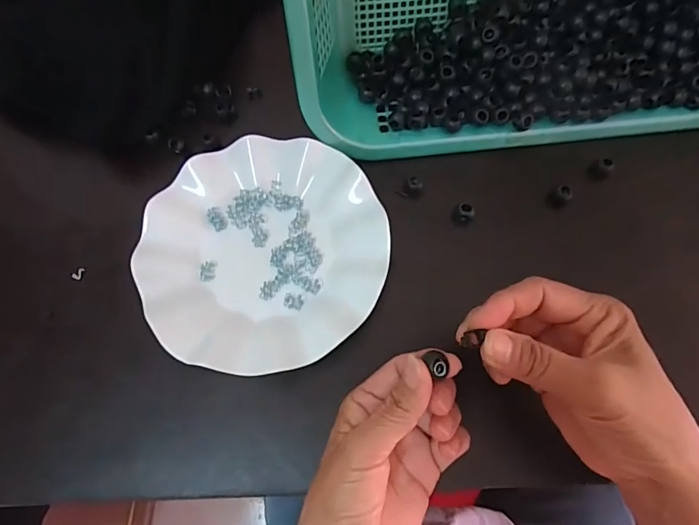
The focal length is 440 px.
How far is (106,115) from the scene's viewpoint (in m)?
0.377

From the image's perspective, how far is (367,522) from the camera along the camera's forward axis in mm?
222

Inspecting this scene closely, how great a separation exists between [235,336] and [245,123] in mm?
199

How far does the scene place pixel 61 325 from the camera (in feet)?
1.098

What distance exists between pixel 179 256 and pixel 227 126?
0.428 feet

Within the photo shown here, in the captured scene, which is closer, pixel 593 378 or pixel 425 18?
pixel 593 378

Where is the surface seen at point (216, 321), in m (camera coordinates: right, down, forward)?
(-0.097, 0.043, 0.320)

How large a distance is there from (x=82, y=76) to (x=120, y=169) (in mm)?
81

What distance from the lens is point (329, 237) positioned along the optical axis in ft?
1.146

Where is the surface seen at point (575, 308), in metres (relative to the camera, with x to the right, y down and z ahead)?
(0.118, 0.024, 0.231)

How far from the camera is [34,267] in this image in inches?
13.68

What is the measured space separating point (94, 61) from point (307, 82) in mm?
194

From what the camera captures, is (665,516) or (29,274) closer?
(665,516)

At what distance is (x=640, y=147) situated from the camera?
375 mm

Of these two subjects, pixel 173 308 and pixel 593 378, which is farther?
pixel 173 308

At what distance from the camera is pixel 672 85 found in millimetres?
358

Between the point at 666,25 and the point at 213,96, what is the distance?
383mm

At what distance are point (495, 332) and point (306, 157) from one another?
214mm

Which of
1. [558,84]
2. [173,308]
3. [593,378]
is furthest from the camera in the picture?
[558,84]

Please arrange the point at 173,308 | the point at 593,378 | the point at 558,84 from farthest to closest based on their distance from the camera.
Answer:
the point at 558,84 → the point at 173,308 → the point at 593,378

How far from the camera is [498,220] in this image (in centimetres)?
36.8

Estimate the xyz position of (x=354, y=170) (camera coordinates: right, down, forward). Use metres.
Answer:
(0.004, -0.073, 0.348)

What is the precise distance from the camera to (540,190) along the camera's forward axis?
37.1 centimetres
